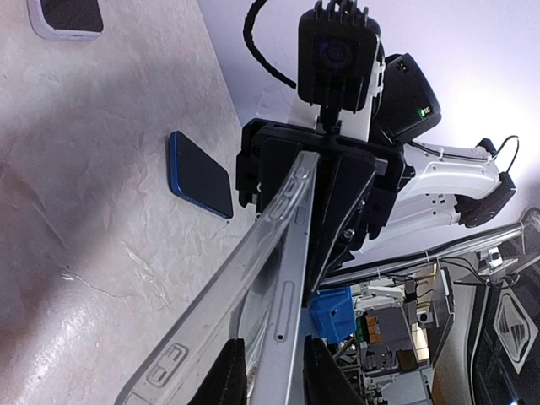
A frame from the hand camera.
left or right to line up w/ the dark phone @ (64, 14)?
In the photo, the dark phone @ (64, 14) is found to the left of the gripper.
Where does the dark phone @ (64, 14) lie vertically with respect to the gripper's line of approach, according to the wrist camera? Use cm.
For the arm to point straight at the dark phone @ (64, 14), its up/down shift in the gripper's own frame is 14.3 cm up.
How far past the fingertips, in the pointing direction, is the dark phone @ (64, 14)? Use cm.
Along the gripper's pointing direction, the dark phone @ (64, 14) lies ahead of the fingertips by 12.8 cm.
